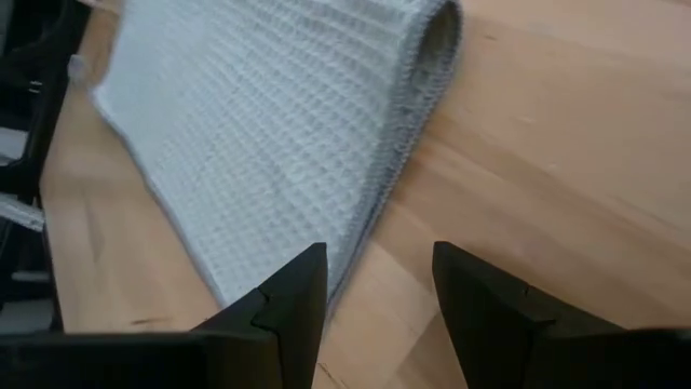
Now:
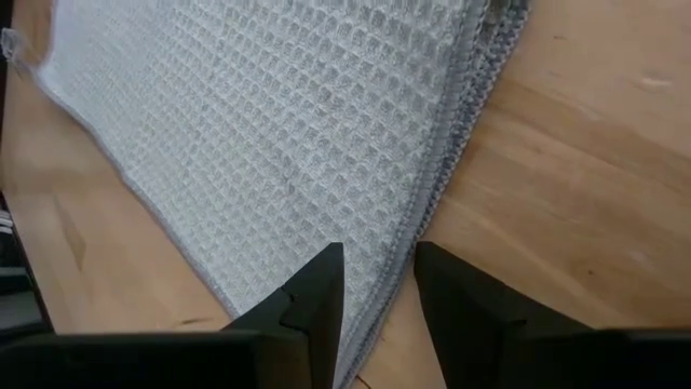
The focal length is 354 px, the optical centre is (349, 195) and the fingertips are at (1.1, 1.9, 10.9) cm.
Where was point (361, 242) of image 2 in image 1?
[324, 236]
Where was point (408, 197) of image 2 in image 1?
[360, 198]
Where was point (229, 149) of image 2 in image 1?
[235, 159]
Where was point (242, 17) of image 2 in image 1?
[259, 57]
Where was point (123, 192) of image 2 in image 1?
[145, 195]
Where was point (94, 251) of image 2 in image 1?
[111, 246]
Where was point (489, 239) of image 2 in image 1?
[418, 235]
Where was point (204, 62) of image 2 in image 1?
[226, 90]
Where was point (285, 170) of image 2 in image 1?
[275, 176]
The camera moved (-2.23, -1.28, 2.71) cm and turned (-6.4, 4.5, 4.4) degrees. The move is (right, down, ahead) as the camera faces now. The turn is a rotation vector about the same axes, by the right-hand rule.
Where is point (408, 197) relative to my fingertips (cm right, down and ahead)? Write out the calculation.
Match in image 1: (360, 198)
Lens distortion: small
With the camera's turn undone = (360, 198) rotated by (6.4, -4.5, -4.4) degrees = (331, 159)
Shift in x = 331 - 408 = -77 px
Pixels from centre = 331 - 349 = -18 px
Depth = (focal length × move right - pixels from centre × move ahead) / shift = (354 × (-2.23) - (-18) × 2.71) / (-77) = (-789.42 - (-48.78)) / (-77) = -740.64 / (-77) = 9.6 cm
Right of the camera = (x - centre x) × depth / focal length = (408 - 349) × 9.6 / 354 = 1.6 cm
Down from the camera = (y - centre y) × depth / focal length = (197 - 195) × 9.6 / 354 = 0.1 cm
From the fingertips = (right, down, depth) - fingertips = (1.6, 0.1, 9.6) - (1.1, 1.9, 10.9) = (0.5, -1.8, -1.3) cm
If I closed now, would that point be between the fingertips? no
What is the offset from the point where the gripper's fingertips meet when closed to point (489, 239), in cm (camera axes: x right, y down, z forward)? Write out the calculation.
Match in image 1: (418, 235)
Lens distortion: small
With the camera's turn undone = (418, 235) rotated by (6.4, -4.5, -4.4) degrees = (391, 191)
Shift in x = 391 - 489 = -98 px
Pixels from centre = 391 - 349 = 42 px
Depth = (focal length × move right - pixels from centre × move ahead) / shift = (354 × (-2.23) - 42 × 2.71) / (-98) = (-789.42 - 113.82) / (-98) = -903.24 / (-98) = 9.2 cm
Right of the camera = (x - centre x) × depth / focal length = (489 - 349) × 9.2 / 354 = 3.6 cm
Down from the camera = (y - centre y) × depth / focal length = (239 - 195) × 9.2 / 354 = 1.1 cm
From the fingertips = (right, down, depth) - fingertips = (3.6, 1.1, 9.2) - (1.1, 1.9, 10.9) = (2.5, -0.8, -1.7) cm
If I closed now, would that point be between the fingertips? maybe
